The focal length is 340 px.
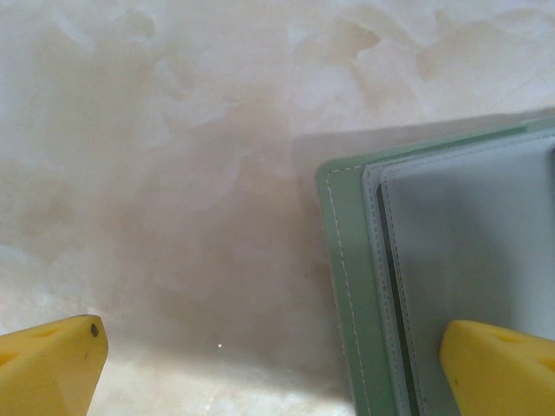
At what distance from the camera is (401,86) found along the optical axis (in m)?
0.098

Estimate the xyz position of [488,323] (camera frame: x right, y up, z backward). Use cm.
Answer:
(6.2, -3.2, -9.7)

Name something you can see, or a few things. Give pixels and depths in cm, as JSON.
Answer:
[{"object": "card holder", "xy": [346, 286], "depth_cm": 10.1}, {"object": "table", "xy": [173, 174], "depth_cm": 10.9}]

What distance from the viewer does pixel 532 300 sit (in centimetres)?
9.5

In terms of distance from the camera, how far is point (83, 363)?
84mm

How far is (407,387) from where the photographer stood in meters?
0.100

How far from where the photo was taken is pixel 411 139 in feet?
0.323

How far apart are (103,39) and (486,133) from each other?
12.0 centimetres

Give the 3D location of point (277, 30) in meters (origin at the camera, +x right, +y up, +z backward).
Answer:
(0.002, 0.054, -0.102)

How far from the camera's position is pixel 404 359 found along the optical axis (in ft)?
0.328

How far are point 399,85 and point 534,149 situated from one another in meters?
0.040

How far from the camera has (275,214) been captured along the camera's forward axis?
10.5cm

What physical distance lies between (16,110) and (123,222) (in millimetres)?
54

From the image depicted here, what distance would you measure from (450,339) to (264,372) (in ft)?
0.183

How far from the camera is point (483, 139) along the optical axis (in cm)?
9.2
